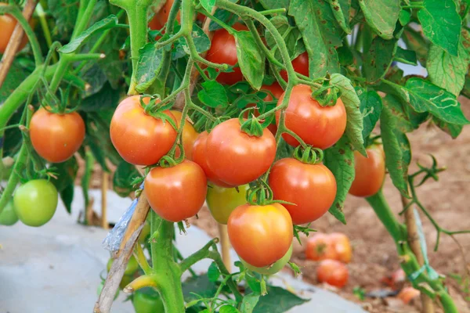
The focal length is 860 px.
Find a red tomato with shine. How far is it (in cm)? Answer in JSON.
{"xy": [239, 153], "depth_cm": 77.9}
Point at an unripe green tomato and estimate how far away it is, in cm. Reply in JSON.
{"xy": [272, 268], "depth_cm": 92.3}
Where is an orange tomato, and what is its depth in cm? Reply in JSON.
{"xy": [260, 233], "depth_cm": 80.1}
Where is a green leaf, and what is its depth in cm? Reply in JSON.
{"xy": [395, 146], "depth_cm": 100.7}
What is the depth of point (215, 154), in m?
0.792
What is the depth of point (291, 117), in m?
0.814
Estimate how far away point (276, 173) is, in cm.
83.5
